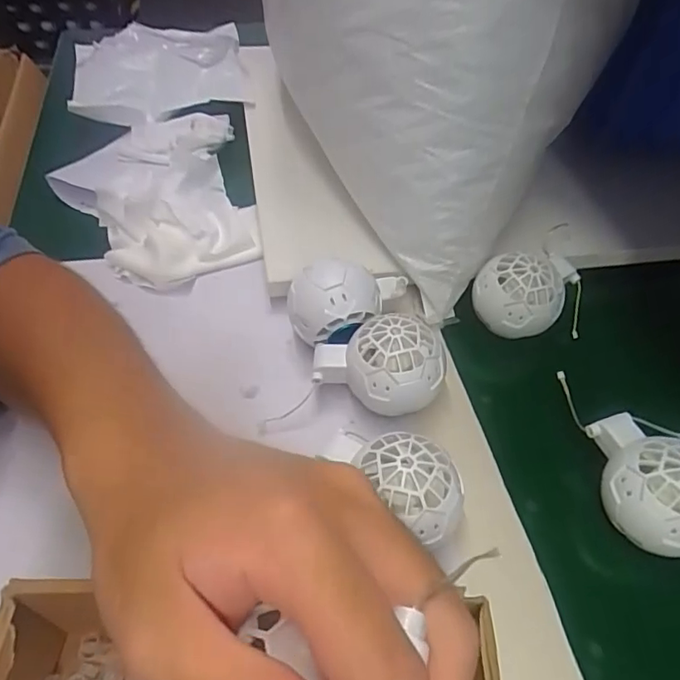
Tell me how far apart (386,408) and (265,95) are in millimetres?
355

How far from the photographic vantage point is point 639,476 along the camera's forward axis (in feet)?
0.97

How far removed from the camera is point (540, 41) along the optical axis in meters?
0.33

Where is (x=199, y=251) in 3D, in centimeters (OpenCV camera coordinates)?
(-11.2, -7.0, 43.8)

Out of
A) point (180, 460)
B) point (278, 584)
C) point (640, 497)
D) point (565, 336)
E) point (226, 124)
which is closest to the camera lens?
point (278, 584)

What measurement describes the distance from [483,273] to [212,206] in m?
0.23

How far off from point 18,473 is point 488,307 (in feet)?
1.07

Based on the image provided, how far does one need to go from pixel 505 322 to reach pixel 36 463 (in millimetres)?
328

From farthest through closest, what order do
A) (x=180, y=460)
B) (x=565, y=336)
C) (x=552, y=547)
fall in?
(x=565, y=336) > (x=552, y=547) > (x=180, y=460)

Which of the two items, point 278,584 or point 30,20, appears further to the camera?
point 30,20

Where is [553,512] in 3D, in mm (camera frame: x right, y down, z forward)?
(134, 109, 346)

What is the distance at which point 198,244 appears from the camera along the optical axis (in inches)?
17.29

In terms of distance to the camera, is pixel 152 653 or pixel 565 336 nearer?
pixel 152 653

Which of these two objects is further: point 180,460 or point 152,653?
point 180,460

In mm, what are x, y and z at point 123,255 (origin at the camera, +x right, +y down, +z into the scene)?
(-173, -67, 440)

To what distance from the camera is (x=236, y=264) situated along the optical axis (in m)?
0.45

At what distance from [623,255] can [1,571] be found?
48.8 centimetres

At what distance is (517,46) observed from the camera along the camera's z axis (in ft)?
1.09

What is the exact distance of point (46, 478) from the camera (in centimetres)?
35.0

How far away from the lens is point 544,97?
0.35m

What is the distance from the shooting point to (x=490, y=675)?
213 millimetres

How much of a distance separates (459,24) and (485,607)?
0.31m

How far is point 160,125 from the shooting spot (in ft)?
1.79
